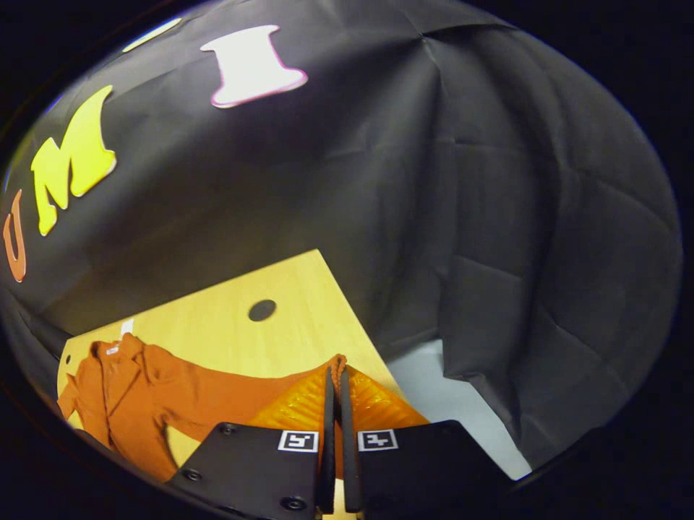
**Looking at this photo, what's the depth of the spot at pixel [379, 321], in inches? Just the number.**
27

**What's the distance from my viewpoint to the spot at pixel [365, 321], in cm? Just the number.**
68

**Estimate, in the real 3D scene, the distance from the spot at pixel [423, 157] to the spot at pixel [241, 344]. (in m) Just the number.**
0.57

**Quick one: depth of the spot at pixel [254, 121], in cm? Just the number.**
33

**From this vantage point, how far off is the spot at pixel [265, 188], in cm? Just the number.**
41

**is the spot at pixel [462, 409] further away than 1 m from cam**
no

